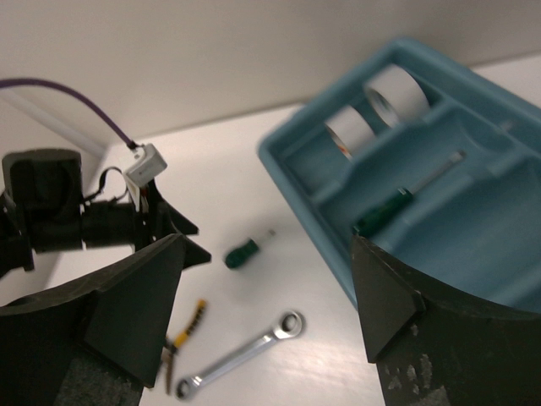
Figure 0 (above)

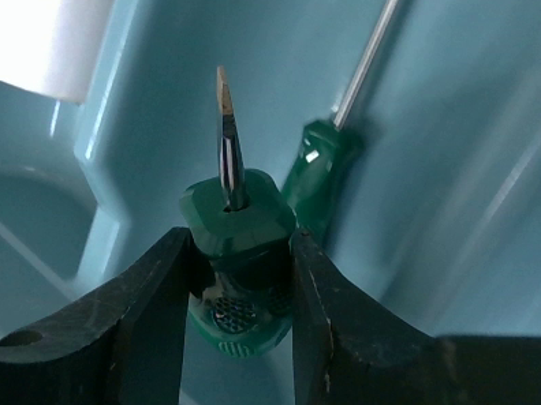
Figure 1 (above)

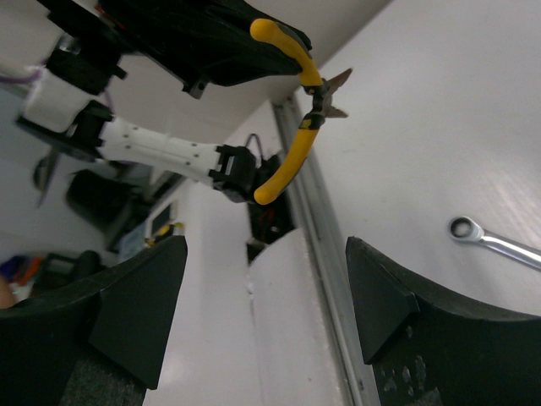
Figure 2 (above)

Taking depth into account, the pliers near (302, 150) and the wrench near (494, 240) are 268 mm apart.
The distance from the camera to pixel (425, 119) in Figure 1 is 192 mm.
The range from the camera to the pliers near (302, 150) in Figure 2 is 249 mm.
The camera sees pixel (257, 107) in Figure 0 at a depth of 715 mm.
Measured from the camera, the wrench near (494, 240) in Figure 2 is 368 mm away.
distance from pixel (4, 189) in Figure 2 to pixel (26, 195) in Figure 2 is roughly 145 mm
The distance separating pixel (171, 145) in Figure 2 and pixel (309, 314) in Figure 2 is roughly 352 mm.
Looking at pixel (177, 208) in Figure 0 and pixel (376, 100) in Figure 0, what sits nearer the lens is pixel (376, 100) in Figure 0.
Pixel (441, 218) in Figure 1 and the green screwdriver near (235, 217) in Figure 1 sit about 90 mm from each other.
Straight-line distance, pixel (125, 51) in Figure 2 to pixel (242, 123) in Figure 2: 572 mm.
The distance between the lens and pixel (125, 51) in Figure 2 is 318 mm.
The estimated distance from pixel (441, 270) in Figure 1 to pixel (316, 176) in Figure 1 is 56 mm.
